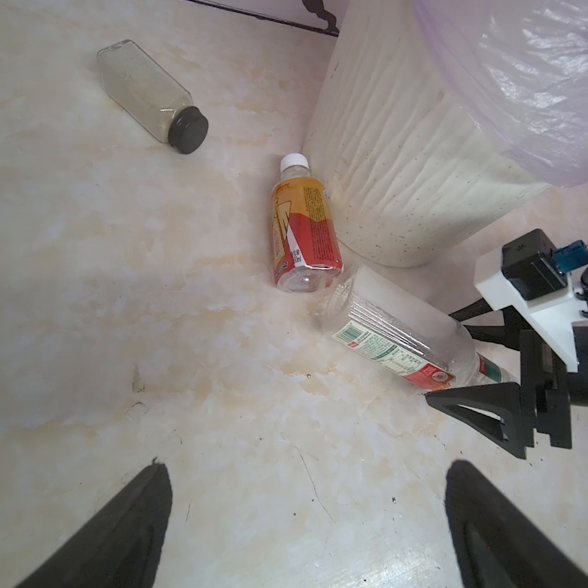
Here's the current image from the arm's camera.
- Distance between the bottle located at (142, 87) and the black lid located at (189, 125) please
Report lengths in cm.
= 5.4
- depth of the black lid located at (189, 125)
Report lengths in cm.
= 32.8
- open gripper how much for the bottle located at (142, 87) in cm?
= 5.2
- Give me the depth of the bottle located at (142, 87). Report lengths in cm.
= 32.2
